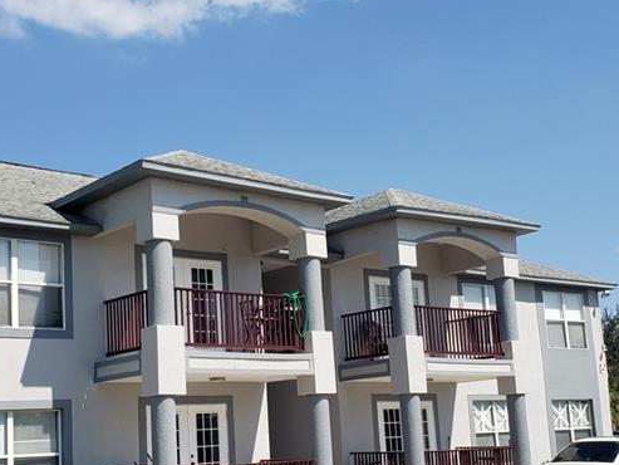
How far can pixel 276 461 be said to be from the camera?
1944 centimetres

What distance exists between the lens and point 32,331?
17909mm

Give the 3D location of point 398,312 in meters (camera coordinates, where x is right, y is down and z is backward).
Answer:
(2.10, 1.90, -22.40)

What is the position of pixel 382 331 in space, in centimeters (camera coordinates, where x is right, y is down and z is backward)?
(180, 245, -2344)

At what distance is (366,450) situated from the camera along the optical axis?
79.2 ft

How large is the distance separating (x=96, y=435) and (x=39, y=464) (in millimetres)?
1280

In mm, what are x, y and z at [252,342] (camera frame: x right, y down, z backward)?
(-1169, 2280, -19515)

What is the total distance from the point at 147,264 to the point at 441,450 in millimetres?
10746

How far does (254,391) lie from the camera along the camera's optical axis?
69.1 feet

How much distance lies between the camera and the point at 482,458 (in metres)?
24.0

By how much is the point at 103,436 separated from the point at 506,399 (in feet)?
41.6

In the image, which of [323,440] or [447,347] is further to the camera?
[447,347]

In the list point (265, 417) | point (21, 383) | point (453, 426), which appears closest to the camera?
point (21, 383)

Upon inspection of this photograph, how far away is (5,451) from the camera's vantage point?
17251 millimetres

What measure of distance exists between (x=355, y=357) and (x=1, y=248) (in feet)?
31.0

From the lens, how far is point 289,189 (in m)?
19.8

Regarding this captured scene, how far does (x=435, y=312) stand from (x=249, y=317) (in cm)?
625

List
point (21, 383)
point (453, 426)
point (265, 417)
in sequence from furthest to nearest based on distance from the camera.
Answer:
point (453, 426) → point (265, 417) → point (21, 383)

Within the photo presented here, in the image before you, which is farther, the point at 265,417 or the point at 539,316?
the point at 539,316

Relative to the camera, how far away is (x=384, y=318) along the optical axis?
23540 millimetres

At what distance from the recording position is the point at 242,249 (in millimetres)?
21893

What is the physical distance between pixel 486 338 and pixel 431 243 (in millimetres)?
2875
